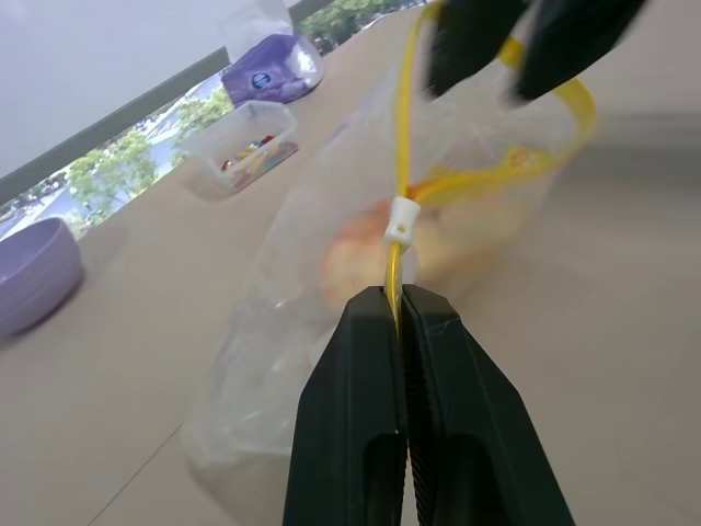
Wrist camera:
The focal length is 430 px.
Prompt: The surface at (81, 296): how much farther than the surface at (23, 270)?
Response: 5.5 cm

Prompt: distance from the surface at (288, 507) to the surface at (23, 270)?
Response: 40.9 cm

Prompt: What's the distance from my viewpoint to the surface at (288, 507)?
Response: 5.4 cm

Prompt: the depth at the surface at (82, 302)?
Response: 40.6 cm

Prompt: Which object, the surface at (406, 304) or the surface at (14, 155), has more distance to the camera?
Response: the surface at (14, 155)

Prompt: In this picture, how far from the camera is the surface at (450, 350)?
Response: 6.9 cm

